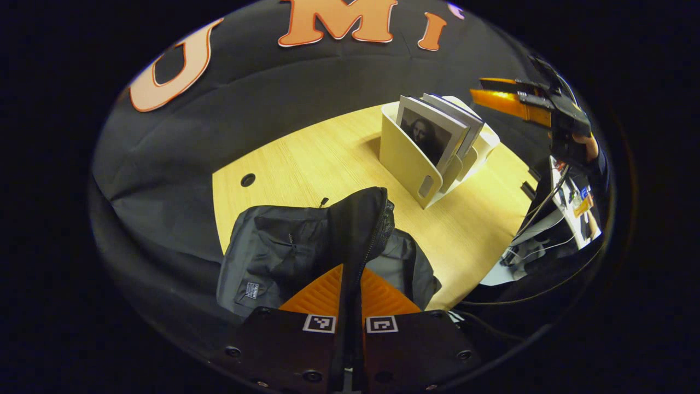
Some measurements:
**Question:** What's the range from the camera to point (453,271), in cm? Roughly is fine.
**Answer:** It's roughly 32 centimetres from the lens.

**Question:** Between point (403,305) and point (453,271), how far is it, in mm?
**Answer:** The distance is about 344 millimetres.

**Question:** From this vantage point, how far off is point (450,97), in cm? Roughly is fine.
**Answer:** Maybe 43 centimetres.

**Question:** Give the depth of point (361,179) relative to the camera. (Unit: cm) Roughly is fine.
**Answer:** Approximately 47 centimetres.

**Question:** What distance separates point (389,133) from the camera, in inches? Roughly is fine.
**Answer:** Close to 15 inches.

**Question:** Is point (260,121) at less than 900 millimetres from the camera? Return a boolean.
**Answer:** true

